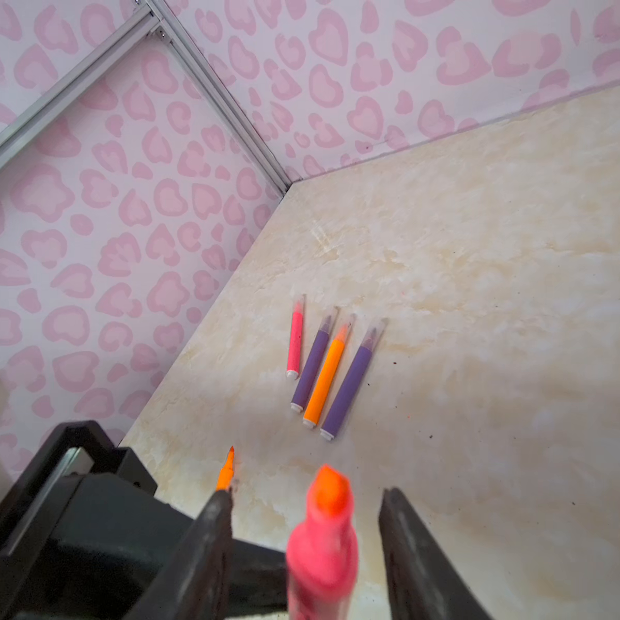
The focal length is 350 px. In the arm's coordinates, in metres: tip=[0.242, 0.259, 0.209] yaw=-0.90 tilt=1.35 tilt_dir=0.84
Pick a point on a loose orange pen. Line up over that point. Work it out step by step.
Loose orange pen: pixel (227, 471)
Going straight down, the gripper lands at: (503, 616)
Error right in the picture ≈ -0.243 m
Error up in the picture ≈ 0.142 m
Picture right, in the arm's axes = (cos(yaw), sin(yaw)) = (cos(-0.90), sin(-0.90)) = (0.622, -0.783)
Picture up, in the arm's axes = (-sin(yaw), cos(yaw)) = (0.783, 0.622)
Move = error right * picture right + error up * picture up = -0.243 * (0.622, -0.783) + 0.142 * (0.783, 0.622) = (-0.040, 0.279) m
Goal = tip + move = (0.242, 0.259) + (-0.040, 0.279) = (0.202, 0.538) m
Length of the move = sqrt((-0.040)^2 + 0.279^2) = 0.282 m
Lined up before the move (within 0.02 m)? 0.282 >= 0.02, so no
